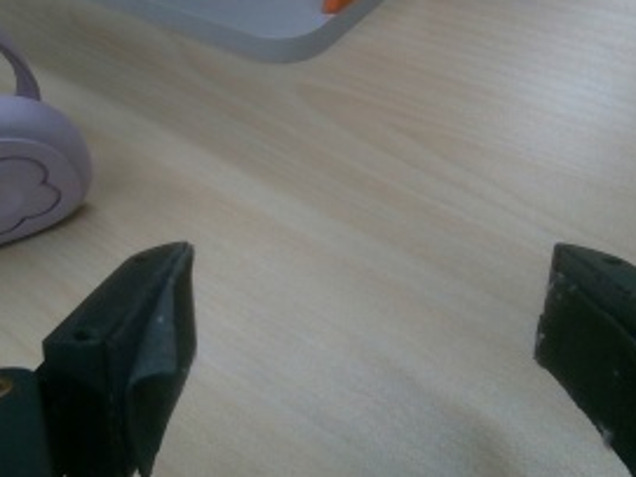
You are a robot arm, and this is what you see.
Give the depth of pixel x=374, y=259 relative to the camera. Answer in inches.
Approximately 6.3 inches.
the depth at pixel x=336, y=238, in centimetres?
Approximately 16.6 centimetres.
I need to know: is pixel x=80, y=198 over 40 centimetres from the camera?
Nope.
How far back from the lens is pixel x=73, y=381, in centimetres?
Approximately 6.5 centimetres.
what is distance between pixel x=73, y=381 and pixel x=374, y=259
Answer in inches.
Approximately 4.2 inches.
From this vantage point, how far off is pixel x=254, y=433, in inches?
Approximately 5.1 inches.
